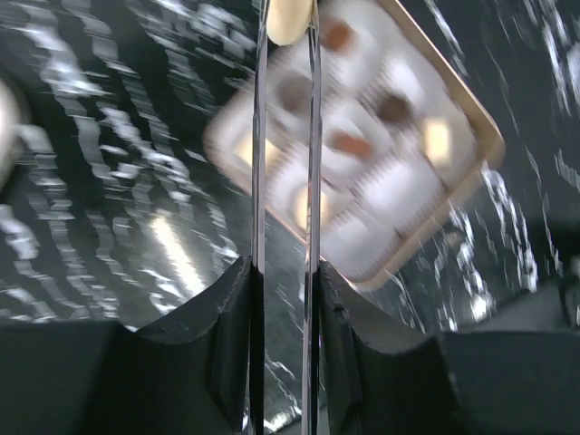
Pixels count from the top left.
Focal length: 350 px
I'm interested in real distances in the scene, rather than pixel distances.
How far off is the point at (x=249, y=196) from the point at (x=174, y=138)?

8.3 cm

Need depth of the point at (x=53, y=104) from the camera.

29.0 cm

Could you work out the distance between the point at (x=53, y=104) and the point at (x=432, y=15)?

34.5 cm

What distance is there between the point at (x=175, y=362) and the point at (x=364, y=254)?

30.3 cm

Checking: how far is the point at (x=432, y=15) from my camera right now?

32.6 cm

For my depth test, please say which of the point at (x=175, y=362) and the point at (x=174, y=138) is the farther object.

the point at (x=174, y=138)

What depth does the camera see the point at (x=517, y=320) at?

39.9 cm

Depth estimate for the point at (x=249, y=196), please.

32.6 cm

